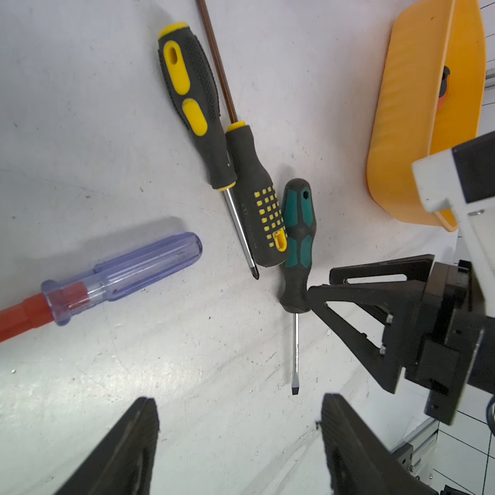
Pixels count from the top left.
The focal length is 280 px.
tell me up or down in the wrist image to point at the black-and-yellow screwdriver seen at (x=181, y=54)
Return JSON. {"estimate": "up"}
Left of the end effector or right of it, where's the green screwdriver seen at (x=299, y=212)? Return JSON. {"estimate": "right"}
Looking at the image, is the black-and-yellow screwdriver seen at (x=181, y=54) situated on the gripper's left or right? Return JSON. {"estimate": "left"}
